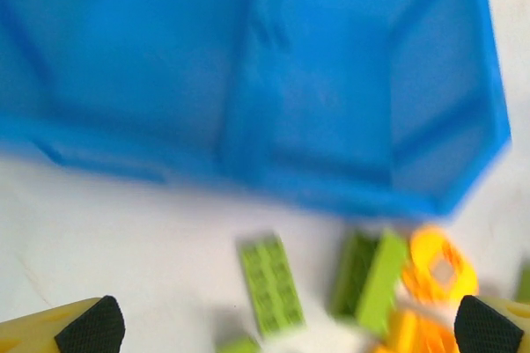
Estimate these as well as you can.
If the lime green brick seen at <372, 264> must end up exactly halfway across the photo, which way does it travel, left or right?
left
If the lime green lego seen at <278, 311> were packed so it is in the same image column as the lime green brick seen at <372, 264>, would that mean pushing it left?
no
